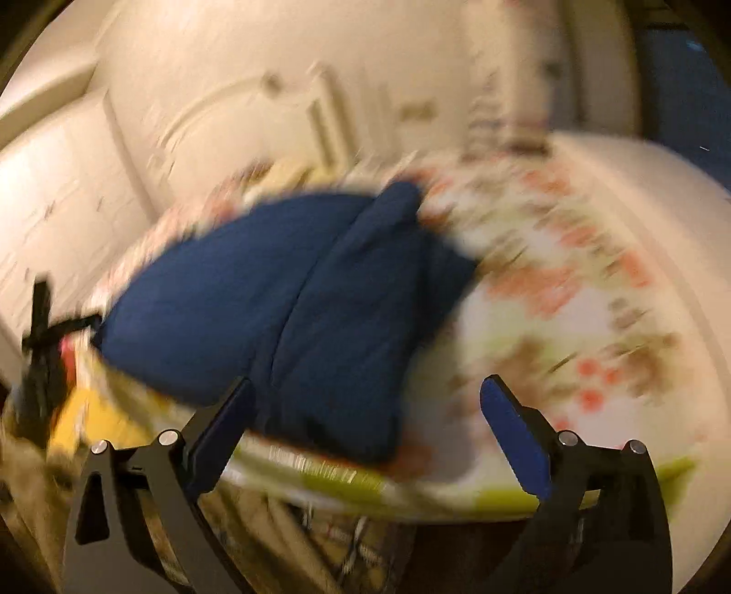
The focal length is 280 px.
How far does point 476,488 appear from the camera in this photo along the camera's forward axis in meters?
0.132

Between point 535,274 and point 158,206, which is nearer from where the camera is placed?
point 535,274

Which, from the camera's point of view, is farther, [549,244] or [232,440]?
[549,244]

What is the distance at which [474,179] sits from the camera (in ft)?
1.509

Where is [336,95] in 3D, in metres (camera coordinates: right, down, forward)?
(-0.145, -0.969, 1.064)

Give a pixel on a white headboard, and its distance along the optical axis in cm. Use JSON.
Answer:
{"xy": [256, 114], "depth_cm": 116.2}

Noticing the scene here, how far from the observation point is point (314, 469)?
0.158m

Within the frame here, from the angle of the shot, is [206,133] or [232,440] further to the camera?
[206,133]

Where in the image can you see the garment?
[311,293]

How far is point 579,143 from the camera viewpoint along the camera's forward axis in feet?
1.181

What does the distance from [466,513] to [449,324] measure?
5.99 inches

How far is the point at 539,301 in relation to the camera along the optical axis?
22.3 centimetres

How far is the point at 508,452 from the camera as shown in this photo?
0.270 feet

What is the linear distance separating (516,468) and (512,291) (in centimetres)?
20.0

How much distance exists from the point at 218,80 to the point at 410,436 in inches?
72.13

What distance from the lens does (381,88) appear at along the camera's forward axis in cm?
100.4

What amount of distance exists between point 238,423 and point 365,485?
9.8 cm

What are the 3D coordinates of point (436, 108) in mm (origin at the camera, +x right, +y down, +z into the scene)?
(302, -859, 1015)

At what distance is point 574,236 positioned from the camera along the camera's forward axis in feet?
0.900
